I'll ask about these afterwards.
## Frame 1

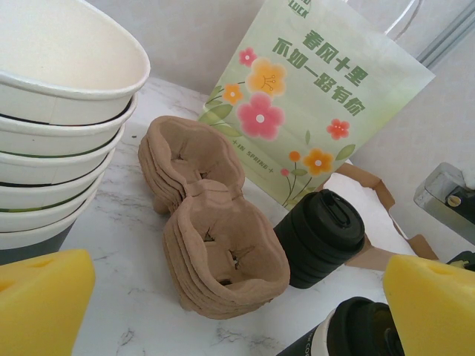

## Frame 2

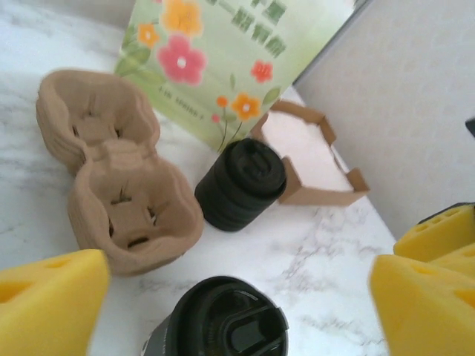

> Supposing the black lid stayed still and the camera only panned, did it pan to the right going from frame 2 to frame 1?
No
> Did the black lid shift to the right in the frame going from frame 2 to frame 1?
Yes
